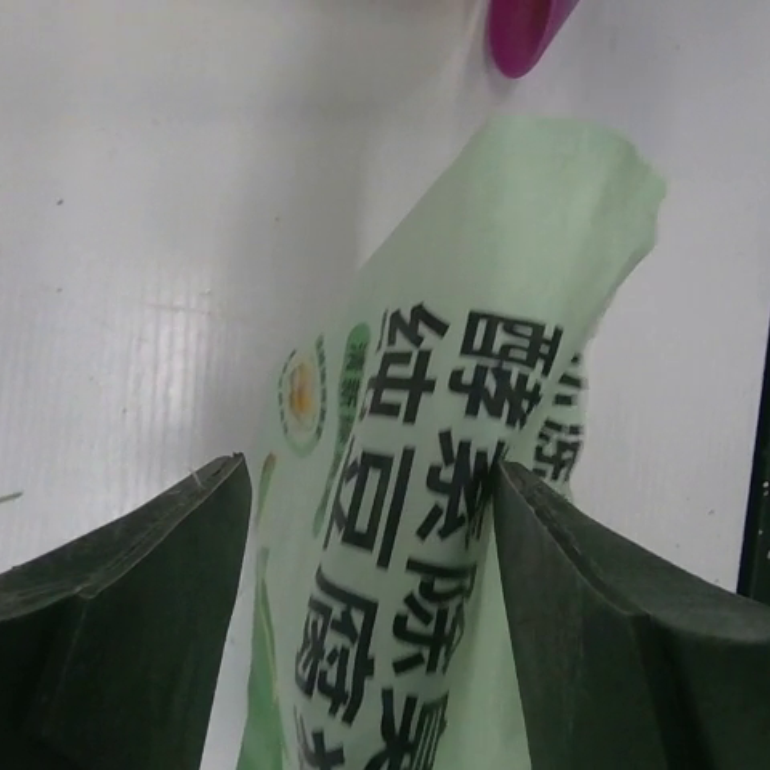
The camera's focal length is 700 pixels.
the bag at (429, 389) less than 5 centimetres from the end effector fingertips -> Yes.
